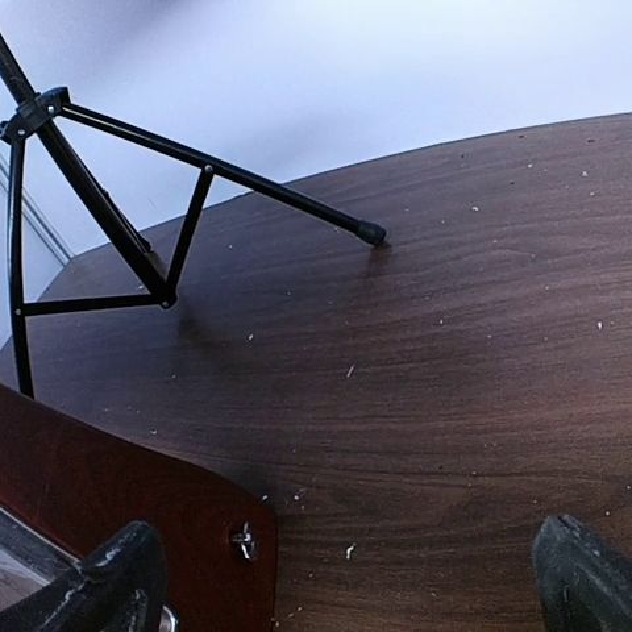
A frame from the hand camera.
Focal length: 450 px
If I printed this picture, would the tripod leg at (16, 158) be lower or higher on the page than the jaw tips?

higher

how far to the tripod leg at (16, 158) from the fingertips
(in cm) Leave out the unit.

37.6

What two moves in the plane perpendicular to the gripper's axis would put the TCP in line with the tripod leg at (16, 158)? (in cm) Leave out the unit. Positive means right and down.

(-26.9, -9.1)

